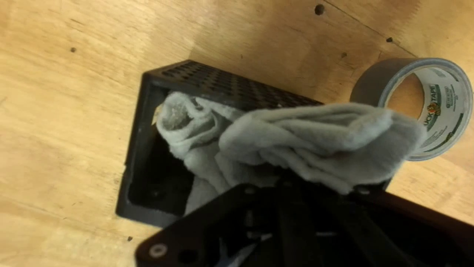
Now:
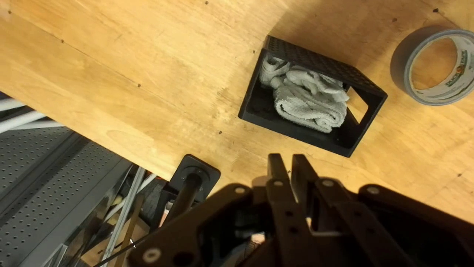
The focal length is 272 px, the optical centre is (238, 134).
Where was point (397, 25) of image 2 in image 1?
[348, 61]
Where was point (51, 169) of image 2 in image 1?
out of view
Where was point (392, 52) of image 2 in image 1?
[349, 95]
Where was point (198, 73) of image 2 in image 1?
[78, 156]
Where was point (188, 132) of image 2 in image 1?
[76, 248]
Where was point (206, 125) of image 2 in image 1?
[104, 232]
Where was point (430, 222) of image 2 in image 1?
on the gripper
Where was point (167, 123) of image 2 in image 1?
[38, 240]
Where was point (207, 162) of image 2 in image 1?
out of view
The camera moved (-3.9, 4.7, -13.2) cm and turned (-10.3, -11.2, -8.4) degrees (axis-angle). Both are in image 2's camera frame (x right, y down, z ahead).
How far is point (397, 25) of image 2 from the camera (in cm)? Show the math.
Same point in image 1: (348, 61)
Lens distortion: small
With the camera's turn undone = (348, 61) rotated by (10.3, 11.2, 8.4) degrees = (442, 18)
Shift in x = 442 - 397 = 45 px
Pixels from centre = 442 - 238 = 204 px
Depth = (focal length × move right - pixels from centre × move ahead) / shift = (272 × (-3.9) - 204 × (-13.2)) / 45 = (-1060.8 - (-2692.8)) / 45 = 1632 / 45 = 36.3 cm
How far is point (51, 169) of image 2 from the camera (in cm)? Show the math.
Same point in image 1: out of view, so can't triangulate
Depth by eye ≈ 100.8 cm
